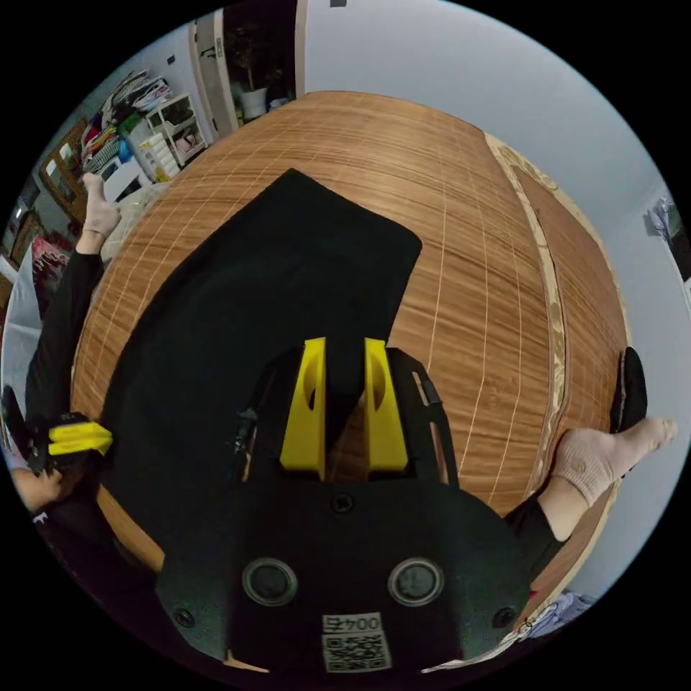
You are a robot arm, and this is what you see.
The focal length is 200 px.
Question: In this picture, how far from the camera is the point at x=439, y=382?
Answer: 22.8 centimeters

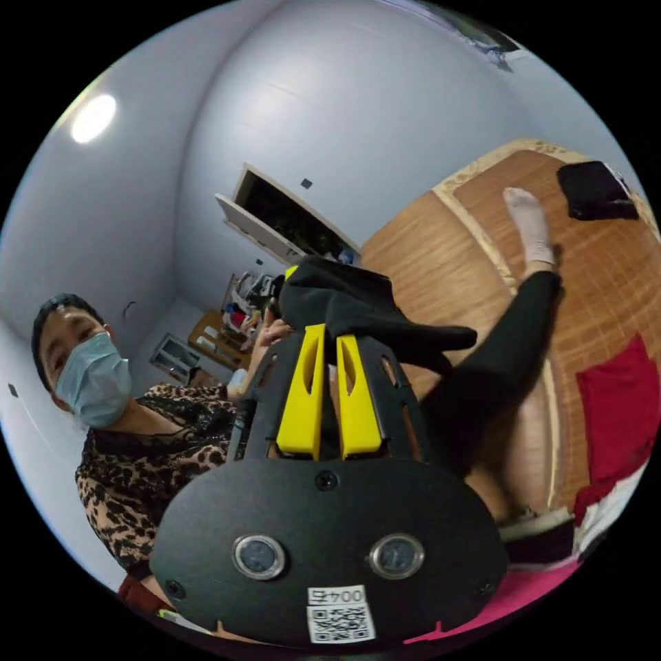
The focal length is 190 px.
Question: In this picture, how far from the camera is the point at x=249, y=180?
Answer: 236.9 centimeters

